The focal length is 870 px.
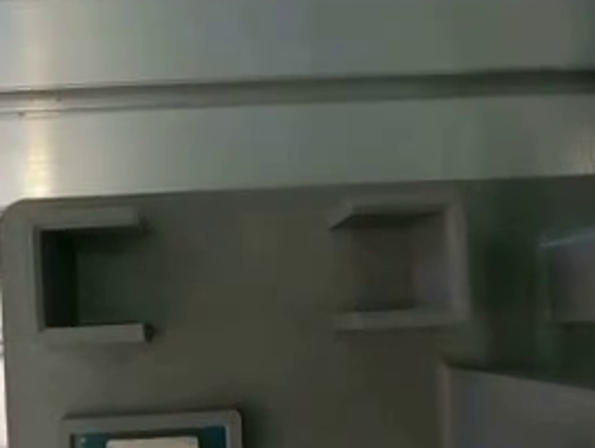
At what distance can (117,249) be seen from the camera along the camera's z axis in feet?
0.911

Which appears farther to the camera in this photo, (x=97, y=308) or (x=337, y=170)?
(x=337, y=170)

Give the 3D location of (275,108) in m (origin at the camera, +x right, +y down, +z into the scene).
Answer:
(-0.008, -0.038, 0.295)

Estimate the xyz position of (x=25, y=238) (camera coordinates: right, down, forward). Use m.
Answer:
(-0.076, 0.004, 0.237)

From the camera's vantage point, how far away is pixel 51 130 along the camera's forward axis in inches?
11.20

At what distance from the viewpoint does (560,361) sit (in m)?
0.295

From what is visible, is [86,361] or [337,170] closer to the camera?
[86,361]

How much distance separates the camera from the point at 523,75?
0.308 metres

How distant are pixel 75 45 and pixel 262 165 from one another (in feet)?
0.243

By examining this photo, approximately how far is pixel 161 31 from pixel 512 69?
11.9 cm

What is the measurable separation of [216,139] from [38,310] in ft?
0.291

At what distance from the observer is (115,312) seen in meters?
0.276

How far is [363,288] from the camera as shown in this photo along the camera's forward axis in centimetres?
28.7

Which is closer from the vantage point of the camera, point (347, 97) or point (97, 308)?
point (97, 308)

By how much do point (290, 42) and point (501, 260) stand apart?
0.101m

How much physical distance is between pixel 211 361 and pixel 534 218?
117mm

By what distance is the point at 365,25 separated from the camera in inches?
11.90

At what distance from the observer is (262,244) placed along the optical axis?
11.18 inches

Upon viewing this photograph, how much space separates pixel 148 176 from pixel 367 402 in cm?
10.4

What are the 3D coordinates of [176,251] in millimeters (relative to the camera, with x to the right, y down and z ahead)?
(-39, 9, 280)

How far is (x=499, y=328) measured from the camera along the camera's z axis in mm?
293
